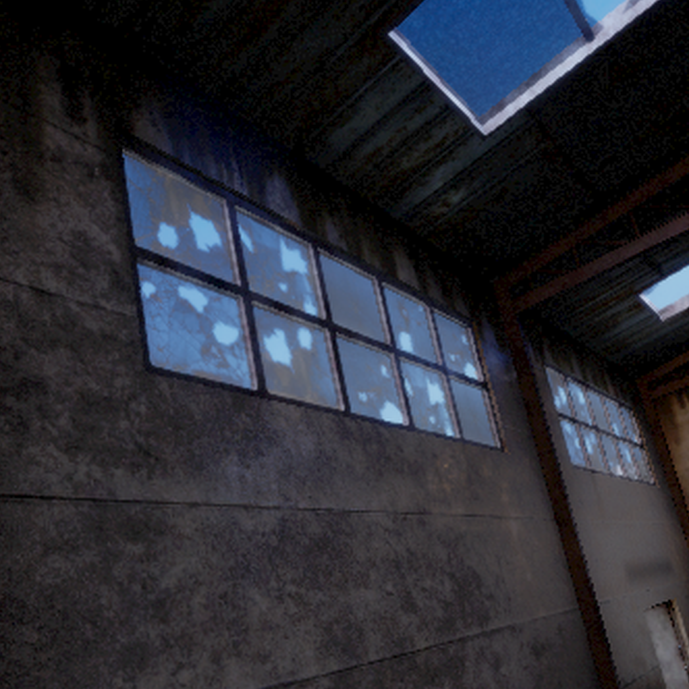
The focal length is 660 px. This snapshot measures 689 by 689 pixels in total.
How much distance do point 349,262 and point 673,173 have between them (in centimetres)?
514

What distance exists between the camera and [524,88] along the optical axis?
8.02m

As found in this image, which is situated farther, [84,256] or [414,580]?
[414,580]

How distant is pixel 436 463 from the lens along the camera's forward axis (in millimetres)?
7414

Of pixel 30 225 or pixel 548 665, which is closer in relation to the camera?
pixel 30 225

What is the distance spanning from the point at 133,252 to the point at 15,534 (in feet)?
7.94

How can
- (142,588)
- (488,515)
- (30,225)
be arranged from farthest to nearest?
(488,515)
(30,225)
(142,588)

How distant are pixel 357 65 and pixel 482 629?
19.3ft

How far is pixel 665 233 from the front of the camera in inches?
369

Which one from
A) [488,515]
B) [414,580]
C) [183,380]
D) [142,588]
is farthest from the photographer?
[488,515]

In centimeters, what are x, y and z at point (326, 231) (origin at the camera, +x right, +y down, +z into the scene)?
(-13, -115, 772)

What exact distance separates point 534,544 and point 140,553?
5.84 metres

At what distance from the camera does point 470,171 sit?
875 cm

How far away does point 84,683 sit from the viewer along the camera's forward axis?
144 inches

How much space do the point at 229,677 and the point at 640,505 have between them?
11.2 metres

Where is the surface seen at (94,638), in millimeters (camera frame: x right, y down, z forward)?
(-1411, 1692, 3820)

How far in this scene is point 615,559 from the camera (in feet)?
34.8

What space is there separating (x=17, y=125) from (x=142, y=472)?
2.46 metres

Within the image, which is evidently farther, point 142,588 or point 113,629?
point 142,588

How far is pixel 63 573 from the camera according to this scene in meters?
3.89

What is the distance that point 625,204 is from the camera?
9890 millimetres

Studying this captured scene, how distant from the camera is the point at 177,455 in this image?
15.9 ft

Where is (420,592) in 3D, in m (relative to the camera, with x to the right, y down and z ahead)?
(0.73, 2.44, 6.17)
